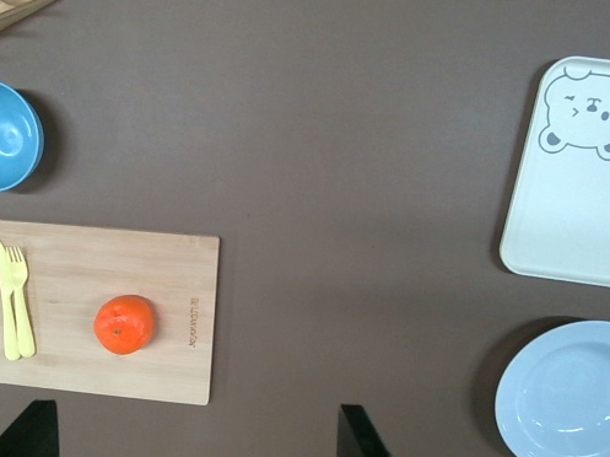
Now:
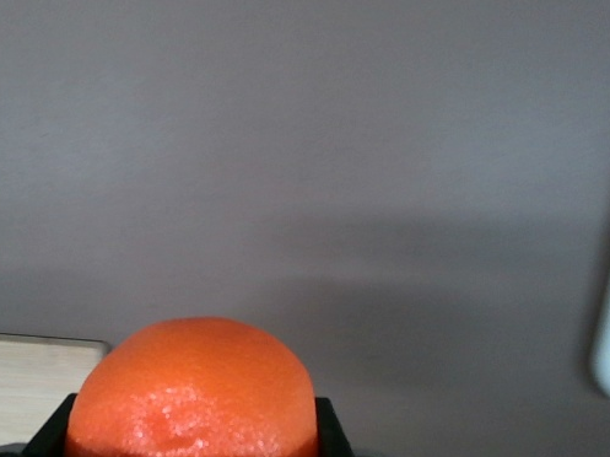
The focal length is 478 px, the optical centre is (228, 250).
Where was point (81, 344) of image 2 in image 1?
[207, 236]
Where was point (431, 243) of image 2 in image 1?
[407, 181]
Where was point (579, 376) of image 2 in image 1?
[491, 260]
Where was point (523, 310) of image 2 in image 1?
[459, 221]
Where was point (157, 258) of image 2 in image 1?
[251, 187]
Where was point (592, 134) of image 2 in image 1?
[500, 121]
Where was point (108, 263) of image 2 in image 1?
[223, 190]
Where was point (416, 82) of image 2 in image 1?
[401, 90]
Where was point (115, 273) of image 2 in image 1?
[227, 196]
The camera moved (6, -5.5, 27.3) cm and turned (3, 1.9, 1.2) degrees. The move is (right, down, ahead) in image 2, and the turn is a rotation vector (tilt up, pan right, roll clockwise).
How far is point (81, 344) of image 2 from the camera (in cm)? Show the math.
Same point in image 1: (207, 236)
Lens distortion: small
Without the rotation = (207, 236) rotated by (-3, -1.9, -1.2) degrees = (191, 262)
Shift in x = 191 - 81 = 110 px
Pixels from centre = 191 - 228 = -37 px
Depth = (focal length * move right - pixels from centre * move ahead) / shift = (478 * 6 - (-37) * 27.3) / 110 = (2868 - (-1010.1)) / 110 = 3878.1 / 110 = 35.3 cm
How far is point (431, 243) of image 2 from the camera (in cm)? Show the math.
Same point in image 1: (407, 181)
Lens distortion: small
Without the rotation = (407, 181) rotated by (-3, -1.9, -1.2) degrees = (387, 204)
Shift in x = 387 - 431 = -44 px
Pixels from centre = 387 - 228 = 159 px
Depth = (focal length * move right - pixels from centre * move ahead) / shift = (478 * 6 - 159 * 27.3) / (-44) = (2868 - 4340.7) / (-44) = -1472.7 / (-44) = 33.5 cm
